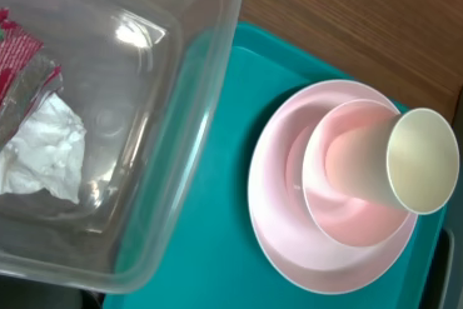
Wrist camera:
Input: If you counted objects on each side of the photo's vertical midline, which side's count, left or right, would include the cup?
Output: right
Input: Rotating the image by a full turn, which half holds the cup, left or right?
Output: right
